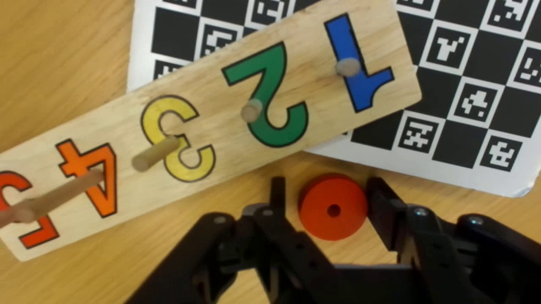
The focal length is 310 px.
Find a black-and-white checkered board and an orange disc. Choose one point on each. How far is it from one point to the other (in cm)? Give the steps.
Black-and-white checkered board: pixel (461, 140), depth ≈ 14.5 cm
Orange disc: pixel (333, 205), depth ≈ 16.6 cm
Gap in the image plane ≈ 6.5 cm
Depth gap = 16.6 - 14.5 = 2.1 cm
Straight-line distance = √(gap in the image plane² + depth gap²) = √(6.5² + 2.1²) = 6.8 cm
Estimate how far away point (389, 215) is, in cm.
14.0
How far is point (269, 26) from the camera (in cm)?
12.4
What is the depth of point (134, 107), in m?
0.135
